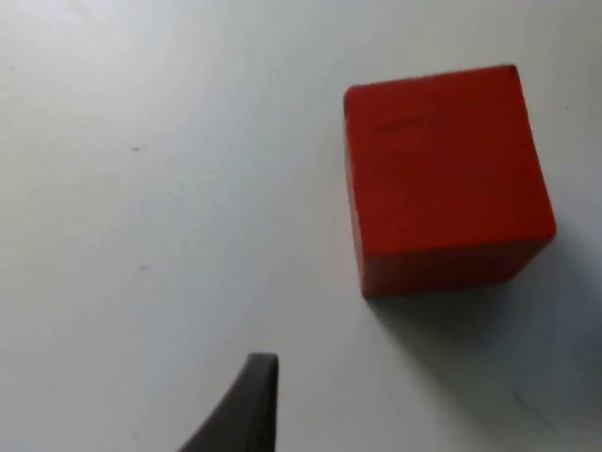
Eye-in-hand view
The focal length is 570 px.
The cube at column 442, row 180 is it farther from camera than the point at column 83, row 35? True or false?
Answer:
False.
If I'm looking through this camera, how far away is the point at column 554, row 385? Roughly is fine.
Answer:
18 centimeters.
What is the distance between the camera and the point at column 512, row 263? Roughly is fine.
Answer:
16 centimeters.
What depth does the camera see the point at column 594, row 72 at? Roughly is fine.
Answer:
21 centimeters.
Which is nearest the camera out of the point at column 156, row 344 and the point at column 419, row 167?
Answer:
The point at column 419, row 167.
